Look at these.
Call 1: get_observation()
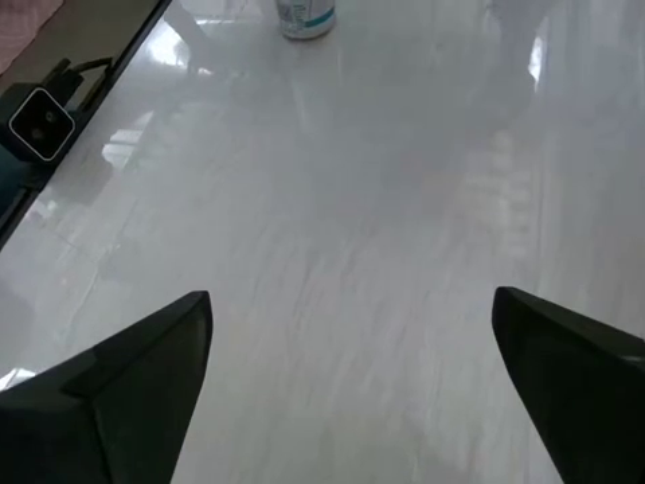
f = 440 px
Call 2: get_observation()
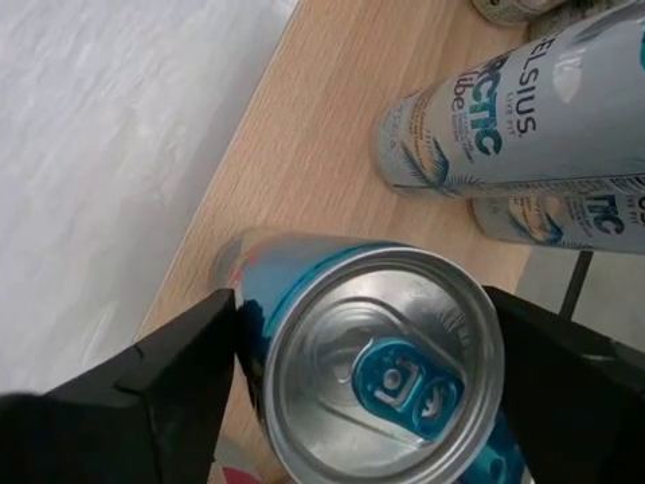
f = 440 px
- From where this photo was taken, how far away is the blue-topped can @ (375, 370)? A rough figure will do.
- 0.09 m
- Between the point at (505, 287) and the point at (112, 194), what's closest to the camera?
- the point at (505, 287)
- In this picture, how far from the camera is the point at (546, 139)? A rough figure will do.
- 0.14 m
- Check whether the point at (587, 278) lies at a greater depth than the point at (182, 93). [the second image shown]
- yes
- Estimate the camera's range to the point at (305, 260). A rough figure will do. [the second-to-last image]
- 0.29 m
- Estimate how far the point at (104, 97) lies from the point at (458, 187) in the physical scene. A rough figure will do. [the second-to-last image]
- 0.32 m
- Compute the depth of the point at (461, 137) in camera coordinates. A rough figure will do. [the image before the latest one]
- 0.32 m
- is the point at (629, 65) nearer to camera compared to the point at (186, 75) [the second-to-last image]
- yes
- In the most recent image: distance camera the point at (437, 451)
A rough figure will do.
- 0.09 m
